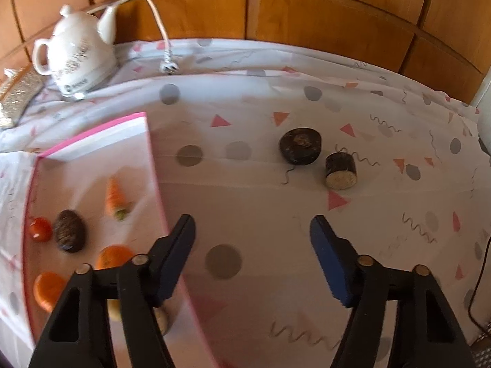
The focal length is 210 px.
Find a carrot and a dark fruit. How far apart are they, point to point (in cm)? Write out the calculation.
Carrot: pixel (116, 205), depth ≈ 16.2 cm
Dark fruit: pixel (300, 145), depth ≈ 22.6 cm
Difference in the image plane ≈ 18.7 cm
Depth difference = 22.6 - 16.2 = 6.4 cm
Straight-line distance = √(difference in the image plane² + depth difference²) = √(18.7² + 6.4²) = 19.8 cm
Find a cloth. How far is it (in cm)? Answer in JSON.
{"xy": [427, 200], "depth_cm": 21.6}
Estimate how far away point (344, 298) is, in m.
0.060
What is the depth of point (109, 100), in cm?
25.4
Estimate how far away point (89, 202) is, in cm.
17.7
